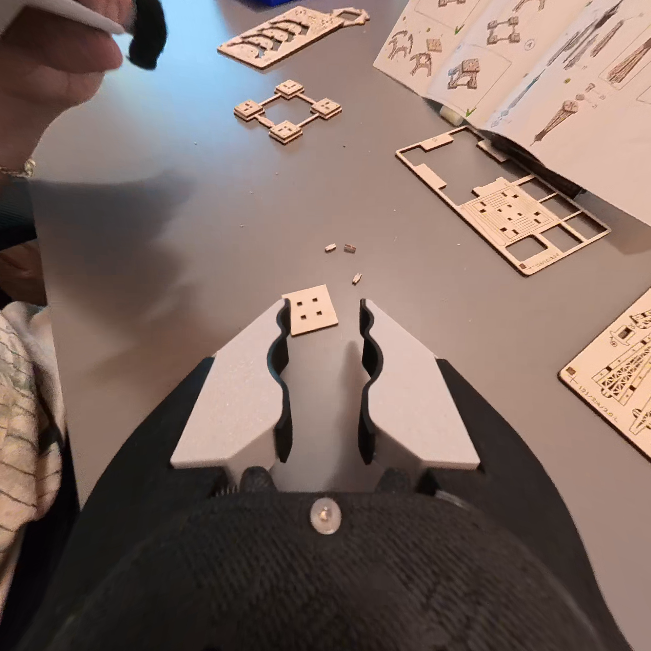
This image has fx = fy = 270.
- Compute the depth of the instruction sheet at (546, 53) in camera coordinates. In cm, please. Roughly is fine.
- 24cm
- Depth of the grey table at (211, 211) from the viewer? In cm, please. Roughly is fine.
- 23cm
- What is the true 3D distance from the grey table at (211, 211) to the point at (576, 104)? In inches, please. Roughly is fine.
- 12in
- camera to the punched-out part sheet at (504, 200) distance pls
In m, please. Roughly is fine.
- 0.23m
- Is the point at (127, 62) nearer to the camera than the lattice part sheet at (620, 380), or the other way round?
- the lattice part sheet at (620, 380)
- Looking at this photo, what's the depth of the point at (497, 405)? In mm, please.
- 159mm
